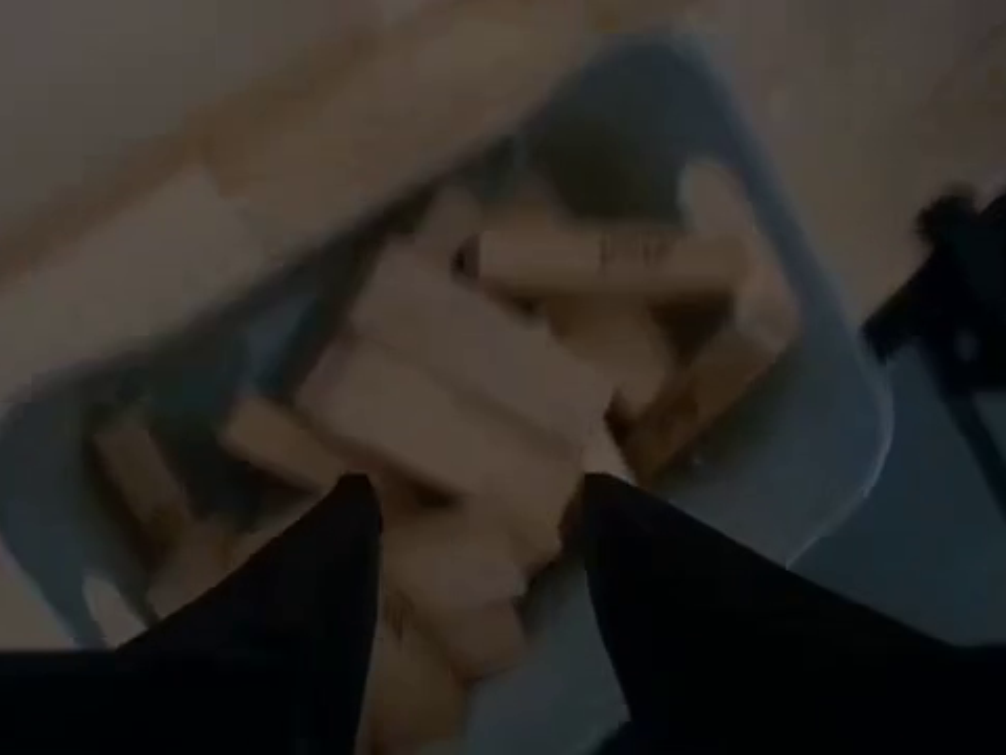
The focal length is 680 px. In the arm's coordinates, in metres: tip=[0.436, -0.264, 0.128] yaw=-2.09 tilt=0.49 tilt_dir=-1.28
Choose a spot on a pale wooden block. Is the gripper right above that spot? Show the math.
Pale wooden block: pixel (424, 426)
Spot straight below the gripper: (326, 443)
Error right in the image: about 0.014 m
Error up in the image: about 0.008 m
Image right, in the arm's axes = (cos(yaw), sin(yaw)) = (cos(-2.09), sin(-2.09)) = (-0.496, -0.868)
Image up, in the arm's axes = (-sin(yaw), cos(yaw)) = (0.868, -0.496)
Move = error right * image right + error up * image up = 0.014 * (-0.496, -0.868) + 0.008 * (0.868, -0.496) = (0.000, -0.016) m
New position = tip + move = (0.436, -0.264) + (0.000, -0.016) = (0.436, -0.280) m
Length of the move = sqrt(0.000^2 + (-0.016)^2) = 0.016 m
Lined up (within 0.02 m)? 0.016 < 0.02, so yes
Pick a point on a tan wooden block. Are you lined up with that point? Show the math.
Tan wooden block: pixel (424, 315)
Spot straight below the gripper: (326, 443)
Error right in the image: about 0.014 m
Error up in the image: about 0.037 m
Image right, in the arm's axes = (cos(yaw), sin(yaw)) = (cos(-2.09), sin(-2.09)) = (-0.496, -0.868)
Image up, in the arm's axes = (-sin(yaw), cos(yaw)) = (0.868, -0.496)
Move = error right * image right + error up * image up = 0.014 * (-0.496, -0.868) + 0.037 * (0.868, -0.496) = (0.025, -0.031) m
New position = tip + move = (0.436, -0.264) + (0.025, -0.031) = (0.461, -0.295) m
Length of the move = sqrt(0.025^2 + (-0.031)^2) = 0.040 m
Lined up (within 0.02 m)? 0.040 >= 0.02, so no
